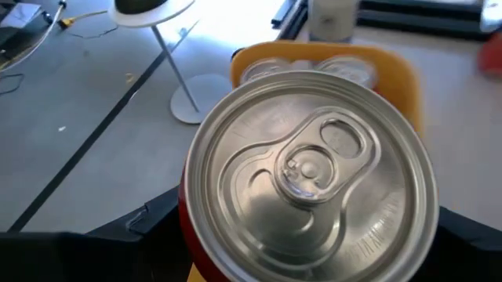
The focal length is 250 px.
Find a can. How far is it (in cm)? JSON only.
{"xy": [349, 66], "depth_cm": 23.6}
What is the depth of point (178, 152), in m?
1.404
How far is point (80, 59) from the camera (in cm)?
203.6
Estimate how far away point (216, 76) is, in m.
1.669
